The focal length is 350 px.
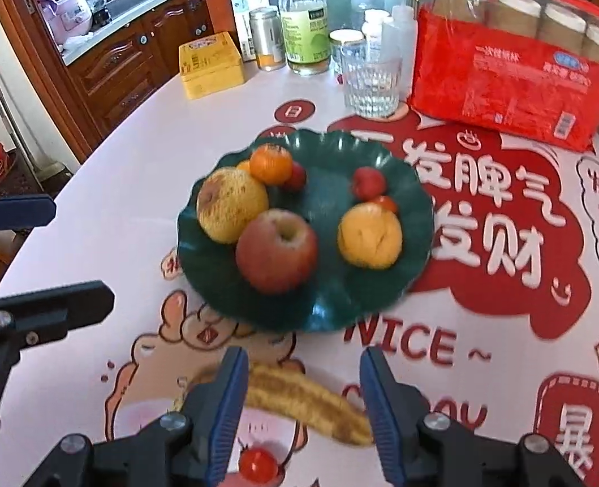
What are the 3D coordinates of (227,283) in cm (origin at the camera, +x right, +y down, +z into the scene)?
(-6.2, 3.4, 29.4)

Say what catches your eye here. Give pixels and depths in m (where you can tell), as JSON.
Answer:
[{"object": "yellow fruit", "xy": [370, 236], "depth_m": 0.262}, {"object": "spotted banana", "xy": [302, 403], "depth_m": 0.213}, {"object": "drinking glass", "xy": [371, 83]}, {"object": "yellow tin", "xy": [212, 66], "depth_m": 0.493}, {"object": "dark green plate", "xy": [336, 306], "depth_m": 0.269}, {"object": "cherry tomato", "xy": [258, 463], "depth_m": 0.198}]

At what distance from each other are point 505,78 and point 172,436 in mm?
456

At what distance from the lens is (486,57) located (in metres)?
0.319

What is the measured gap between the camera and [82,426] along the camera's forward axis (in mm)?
239

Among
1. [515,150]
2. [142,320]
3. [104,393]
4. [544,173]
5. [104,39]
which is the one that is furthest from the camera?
[104,39]

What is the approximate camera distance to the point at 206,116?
1.593 ft

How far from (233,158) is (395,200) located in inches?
7.18

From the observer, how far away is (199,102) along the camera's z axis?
0.516 m

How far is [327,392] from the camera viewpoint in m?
0.217

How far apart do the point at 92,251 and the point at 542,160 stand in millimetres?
579

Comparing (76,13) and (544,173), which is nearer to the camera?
(544,173)

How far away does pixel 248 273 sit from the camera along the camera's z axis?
26.7 centimetres

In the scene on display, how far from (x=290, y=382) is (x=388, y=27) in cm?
47.1

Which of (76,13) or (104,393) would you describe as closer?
(104,393)

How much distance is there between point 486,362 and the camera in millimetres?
240

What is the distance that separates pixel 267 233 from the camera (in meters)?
0.261

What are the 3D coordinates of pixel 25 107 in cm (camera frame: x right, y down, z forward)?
(-109.2, -56.8, 98.2)
